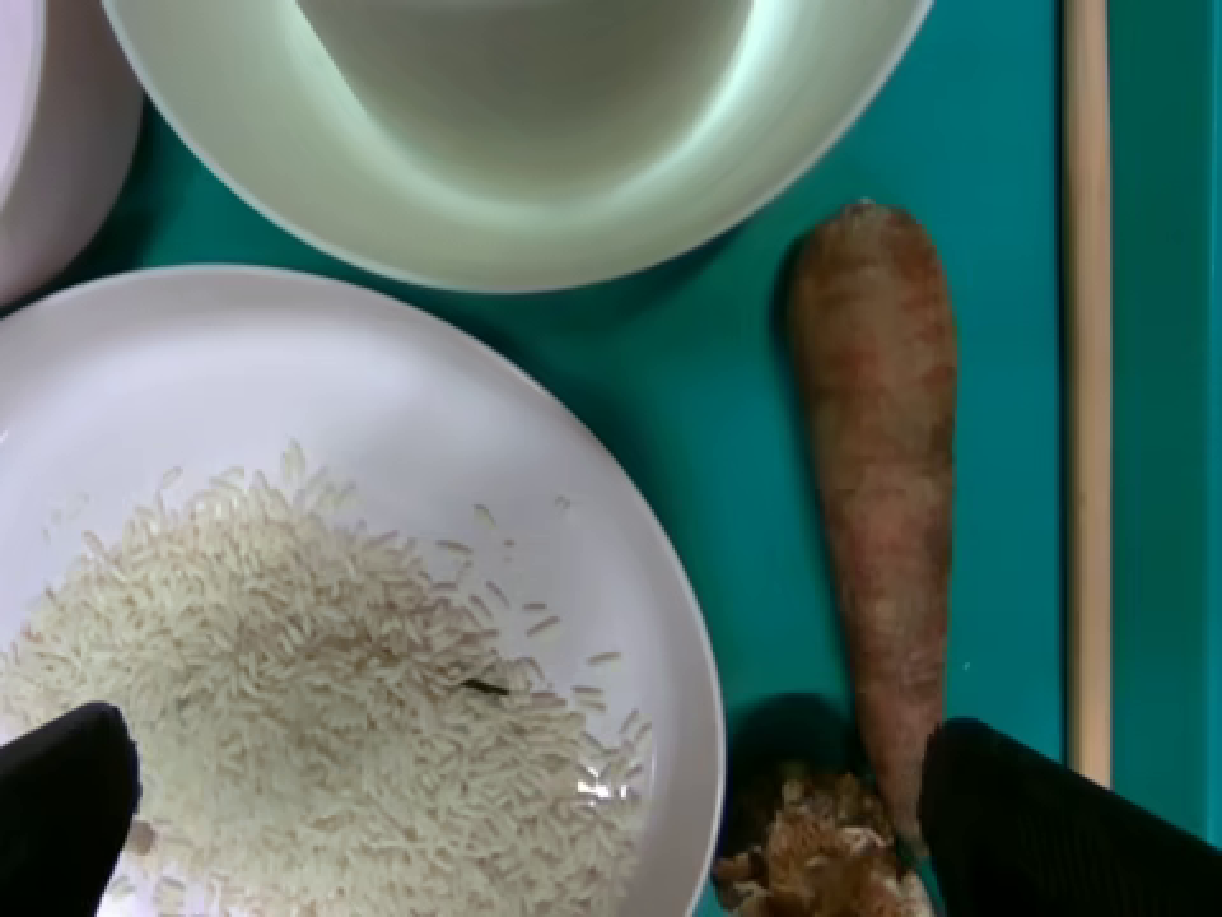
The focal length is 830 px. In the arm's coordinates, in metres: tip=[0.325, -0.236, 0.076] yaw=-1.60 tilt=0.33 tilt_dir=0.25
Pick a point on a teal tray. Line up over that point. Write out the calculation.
Teal tray: pixel (650, 347)
Where the gripper would land: (560, 574)
Gap right in the picture ≈ 0.017 m
Gap up in the picture ≈ 0.046 m
Picture right, in the arm's axes = (cos(yaw), sin(yaw)) = (cos(-1.60), sin(-1.60)) = (-0.029, -1.000)
Picture up, in the arm's axes = (-sin(yaw), cos(yaw)) = (1.000, -0.029)
Move = gap right · picture right + gap up · picture up = 0.017 · (-0.029, -1.000) + 0.046 · (1.000, -0.029) = (0.046, -0.018) m
New position = tip + move = (0.325, -0.236) + (0.046, -0.018) = (0.371, -0.254) m
Distance to move = √(0.046² + (-0.018)²) = 0.049 m
Lined up already (within 0.02 m)? 0.049 ≥ 0.02, so no
